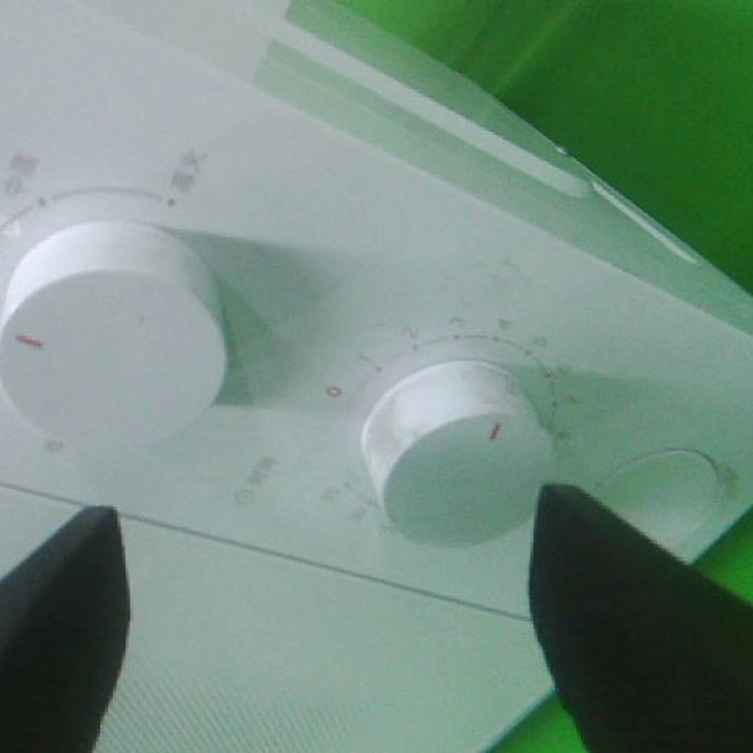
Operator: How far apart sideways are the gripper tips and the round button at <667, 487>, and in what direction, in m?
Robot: 0.083 right
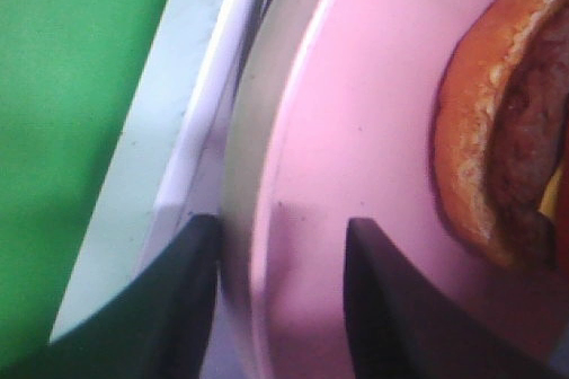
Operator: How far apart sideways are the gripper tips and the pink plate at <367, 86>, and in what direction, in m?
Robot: 0.023 right
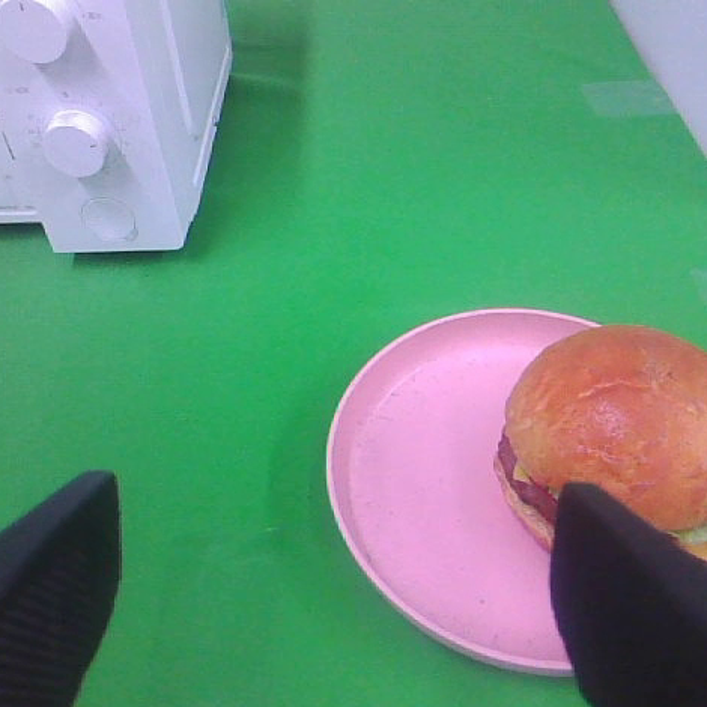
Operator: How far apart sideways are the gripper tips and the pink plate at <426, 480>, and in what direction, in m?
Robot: 0.048 right
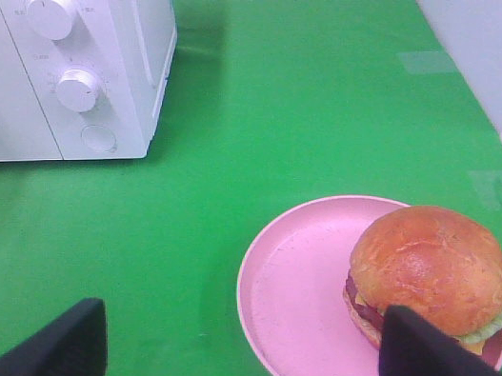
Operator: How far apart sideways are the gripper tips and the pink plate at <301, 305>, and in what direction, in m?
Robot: 0.049 right
